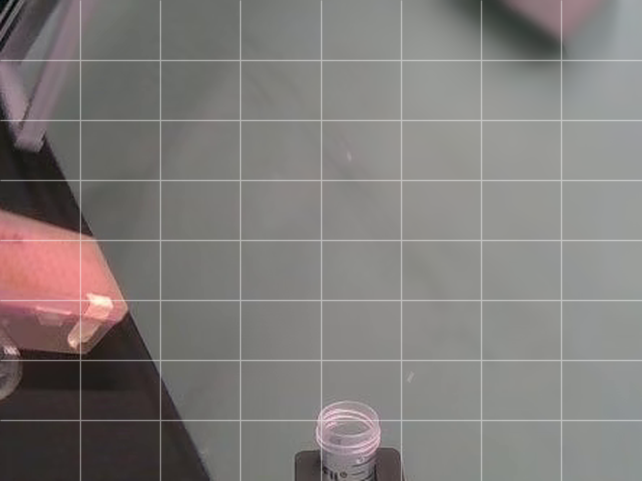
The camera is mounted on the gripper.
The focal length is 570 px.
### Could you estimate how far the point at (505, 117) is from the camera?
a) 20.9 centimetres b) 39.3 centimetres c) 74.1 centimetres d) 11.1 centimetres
c

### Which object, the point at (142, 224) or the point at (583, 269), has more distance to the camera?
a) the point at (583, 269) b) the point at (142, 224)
b

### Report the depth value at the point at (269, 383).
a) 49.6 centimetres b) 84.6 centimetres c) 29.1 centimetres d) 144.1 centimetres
b

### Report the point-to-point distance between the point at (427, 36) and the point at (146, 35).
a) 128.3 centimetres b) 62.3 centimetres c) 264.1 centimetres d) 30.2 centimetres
b

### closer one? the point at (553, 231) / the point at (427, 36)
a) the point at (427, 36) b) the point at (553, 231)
b

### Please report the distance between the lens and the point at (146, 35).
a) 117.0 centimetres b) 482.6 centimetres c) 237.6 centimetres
a

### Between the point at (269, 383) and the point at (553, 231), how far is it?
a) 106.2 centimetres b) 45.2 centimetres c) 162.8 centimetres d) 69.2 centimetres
b

